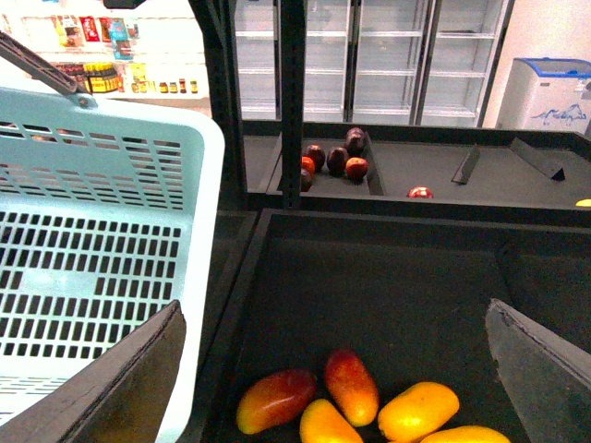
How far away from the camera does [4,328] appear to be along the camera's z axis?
410 millimetres

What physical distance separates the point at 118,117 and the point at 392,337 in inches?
21.61

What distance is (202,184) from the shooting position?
0.982 ft

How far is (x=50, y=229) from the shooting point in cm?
45.3

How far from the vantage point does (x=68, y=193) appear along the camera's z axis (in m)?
0.443

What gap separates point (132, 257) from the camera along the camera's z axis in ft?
1.502

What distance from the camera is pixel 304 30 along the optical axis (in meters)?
0.669

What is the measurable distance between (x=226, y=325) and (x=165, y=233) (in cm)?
15.5

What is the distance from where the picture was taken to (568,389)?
7.3 cm

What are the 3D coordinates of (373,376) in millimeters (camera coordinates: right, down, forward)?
(122, 236, 575)

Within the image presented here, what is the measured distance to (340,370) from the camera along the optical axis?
0.529m

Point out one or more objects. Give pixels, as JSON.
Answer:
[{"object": "blue chest freezer", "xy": [553, 92]}, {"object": "dark bin", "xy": [388, 278]}]

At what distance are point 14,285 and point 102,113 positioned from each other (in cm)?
26.3

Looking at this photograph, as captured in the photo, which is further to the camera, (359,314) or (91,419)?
(359,314)

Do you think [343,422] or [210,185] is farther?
[343,422]

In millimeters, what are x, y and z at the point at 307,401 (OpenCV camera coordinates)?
(15, 240, 501)

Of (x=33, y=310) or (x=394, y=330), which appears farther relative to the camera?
(x=394, y=330)

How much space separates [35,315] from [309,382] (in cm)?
35.5
